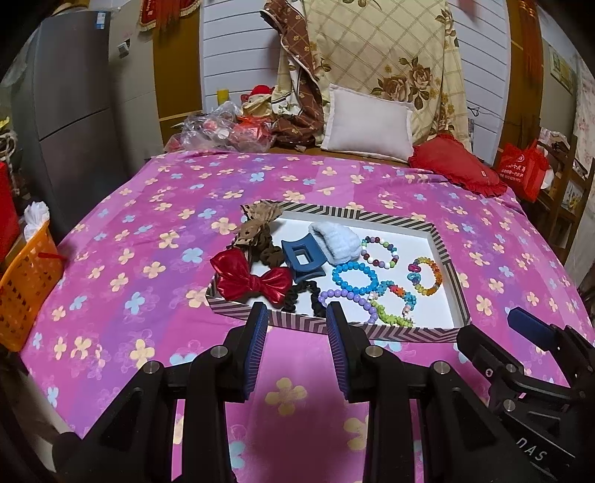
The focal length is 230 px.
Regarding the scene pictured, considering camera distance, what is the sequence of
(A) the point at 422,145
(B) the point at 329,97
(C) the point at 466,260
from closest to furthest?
1. (C) the point at 466,260
2. (A) the point at 422,145
3. (B) the point at 329,97

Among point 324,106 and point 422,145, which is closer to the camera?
point 422,145

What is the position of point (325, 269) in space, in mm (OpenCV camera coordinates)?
(40, 28, 333)

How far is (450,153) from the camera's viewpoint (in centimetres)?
69.8

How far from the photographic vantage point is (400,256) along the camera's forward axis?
35.7 cm

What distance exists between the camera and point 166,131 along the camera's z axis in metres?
1.126

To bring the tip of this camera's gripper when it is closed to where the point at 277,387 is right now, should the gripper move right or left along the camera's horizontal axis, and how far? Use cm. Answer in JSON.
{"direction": "left", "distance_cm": 2.1}

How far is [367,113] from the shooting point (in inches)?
33.61

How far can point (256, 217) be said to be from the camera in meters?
0.359

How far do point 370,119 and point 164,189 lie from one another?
85.0 centimetres

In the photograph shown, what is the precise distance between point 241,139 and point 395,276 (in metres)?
0.801

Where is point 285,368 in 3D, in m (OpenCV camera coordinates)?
(-0.014, 0.127, 0.222)

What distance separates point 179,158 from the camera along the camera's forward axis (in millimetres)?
699

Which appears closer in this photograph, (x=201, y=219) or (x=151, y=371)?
(x=151, y=371)

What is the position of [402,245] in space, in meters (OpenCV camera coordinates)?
(0.186, -0.008, 0.377)

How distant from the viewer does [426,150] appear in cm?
77.3

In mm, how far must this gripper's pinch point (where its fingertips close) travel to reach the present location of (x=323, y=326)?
121

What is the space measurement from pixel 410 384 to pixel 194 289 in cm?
30.1

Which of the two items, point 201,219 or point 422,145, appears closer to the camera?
point 201,219

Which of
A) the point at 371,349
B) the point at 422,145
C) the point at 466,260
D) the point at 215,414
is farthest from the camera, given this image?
the point at 422,145

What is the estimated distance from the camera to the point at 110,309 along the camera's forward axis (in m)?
0.255

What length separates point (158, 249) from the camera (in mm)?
362

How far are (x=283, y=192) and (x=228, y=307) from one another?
338 mm

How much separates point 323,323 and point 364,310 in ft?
0.239

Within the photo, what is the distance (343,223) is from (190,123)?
0.745 m

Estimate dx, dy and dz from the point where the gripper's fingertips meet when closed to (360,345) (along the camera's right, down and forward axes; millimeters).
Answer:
(26, 4, -46)

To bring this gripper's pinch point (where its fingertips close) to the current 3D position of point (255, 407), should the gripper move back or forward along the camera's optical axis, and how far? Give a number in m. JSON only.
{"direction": "forward", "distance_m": 0.057}
